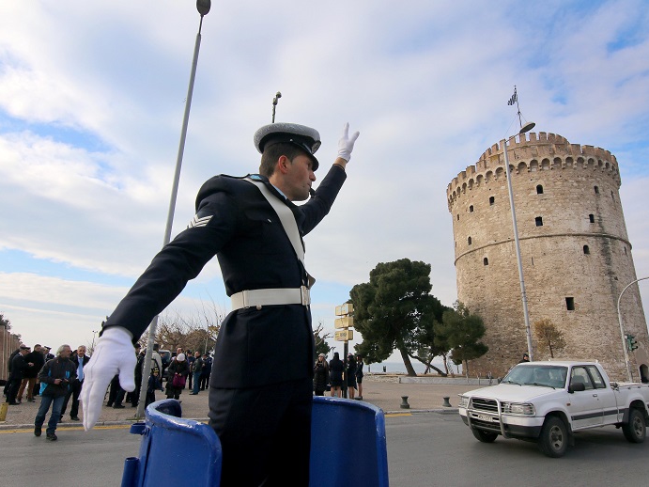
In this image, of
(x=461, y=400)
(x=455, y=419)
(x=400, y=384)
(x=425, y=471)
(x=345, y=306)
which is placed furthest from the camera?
(x=400, y=384)

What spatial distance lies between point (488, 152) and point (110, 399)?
35.8m

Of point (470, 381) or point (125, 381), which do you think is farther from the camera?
point (470, 381)

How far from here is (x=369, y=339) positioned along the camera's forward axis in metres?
37.5

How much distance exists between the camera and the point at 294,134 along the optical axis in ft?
7.47

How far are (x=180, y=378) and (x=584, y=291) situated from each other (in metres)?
32.2

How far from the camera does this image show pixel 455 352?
3241cm

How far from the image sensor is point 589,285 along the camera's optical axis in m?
33.5

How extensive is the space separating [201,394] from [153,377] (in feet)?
17.1

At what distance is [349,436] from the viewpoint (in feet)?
6.62

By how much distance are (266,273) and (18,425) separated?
34.7ft

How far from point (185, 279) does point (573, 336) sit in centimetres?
3754

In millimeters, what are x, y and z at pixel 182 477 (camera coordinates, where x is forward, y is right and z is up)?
(1409, -461, -760)

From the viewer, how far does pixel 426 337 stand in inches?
1415

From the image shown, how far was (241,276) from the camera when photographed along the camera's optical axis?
1.77 m

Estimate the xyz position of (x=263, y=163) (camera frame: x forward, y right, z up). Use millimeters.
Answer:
(2241, -317, 418)

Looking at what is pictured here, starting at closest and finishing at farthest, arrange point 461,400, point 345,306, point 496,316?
1. point 461,400
2. point 345,306
3. point 496,316

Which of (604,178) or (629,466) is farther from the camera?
(604,178)

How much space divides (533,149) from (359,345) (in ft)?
74.4

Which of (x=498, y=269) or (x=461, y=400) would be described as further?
(x=498, y=269)

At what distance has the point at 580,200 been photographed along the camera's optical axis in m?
35.3

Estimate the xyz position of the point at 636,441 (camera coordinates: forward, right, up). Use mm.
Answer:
(8506, 6302, -3996)

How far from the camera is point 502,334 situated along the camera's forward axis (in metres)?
34.9
